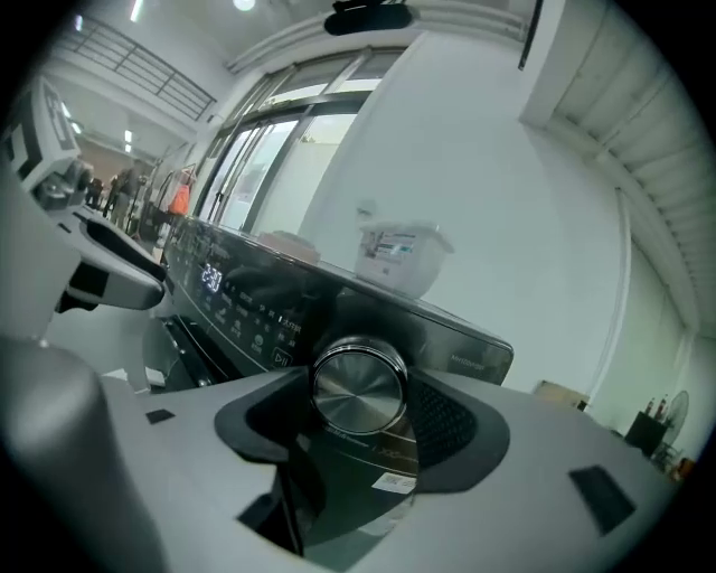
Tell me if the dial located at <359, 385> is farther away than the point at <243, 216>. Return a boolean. False
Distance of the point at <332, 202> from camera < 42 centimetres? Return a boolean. False
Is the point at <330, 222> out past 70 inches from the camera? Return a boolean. False
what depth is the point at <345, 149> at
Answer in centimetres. About 100.9 centimetres.
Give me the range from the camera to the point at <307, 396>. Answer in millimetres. It's roughly 89 millimetres from the lens.
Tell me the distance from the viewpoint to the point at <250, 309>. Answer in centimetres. Estimated at 12.9 centimetres.
